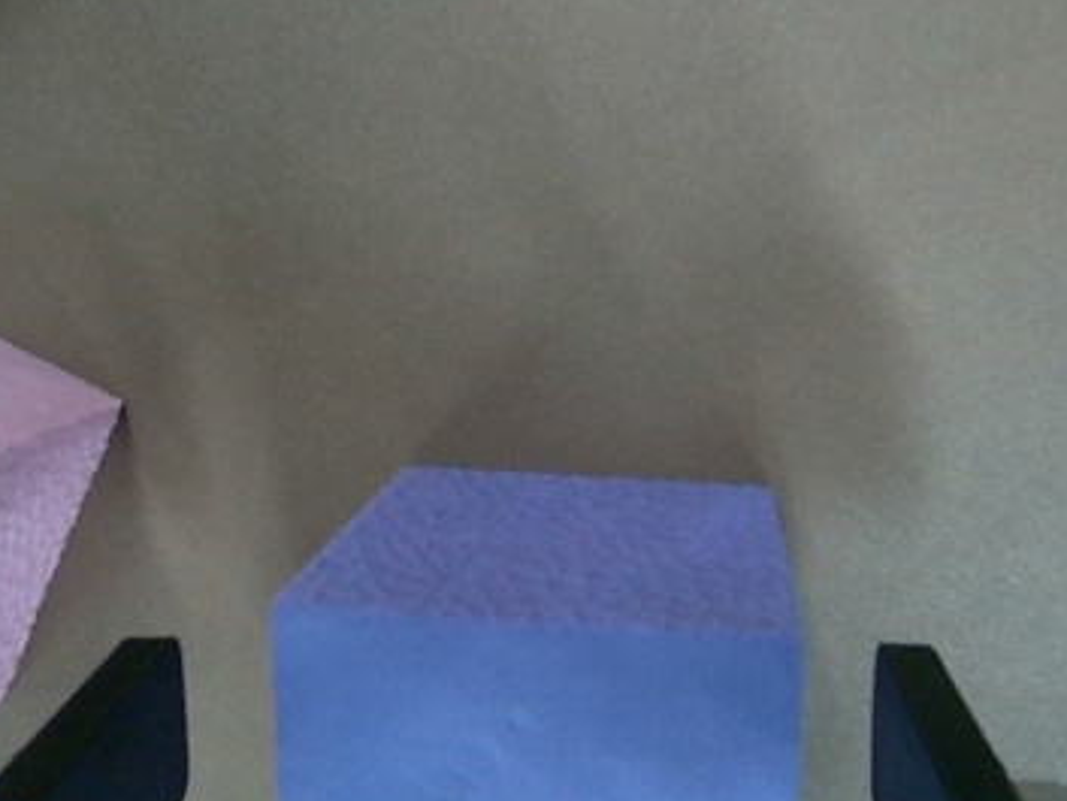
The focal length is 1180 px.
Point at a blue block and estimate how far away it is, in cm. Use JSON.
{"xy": [542, 669], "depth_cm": 12.5}
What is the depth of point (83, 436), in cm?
18.5
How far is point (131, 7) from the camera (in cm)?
18.8
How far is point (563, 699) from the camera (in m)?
0.125
